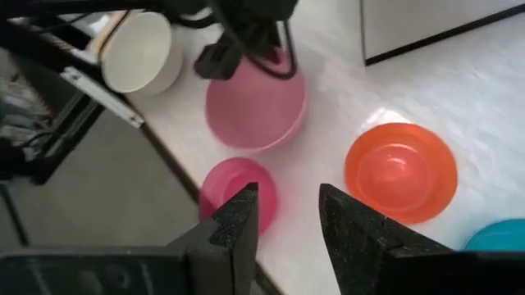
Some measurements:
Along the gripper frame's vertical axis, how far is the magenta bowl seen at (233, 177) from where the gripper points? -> 13.6 centimetres down
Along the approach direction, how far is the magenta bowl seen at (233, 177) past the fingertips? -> 28.3 centimetres
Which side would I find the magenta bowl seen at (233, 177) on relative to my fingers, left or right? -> left
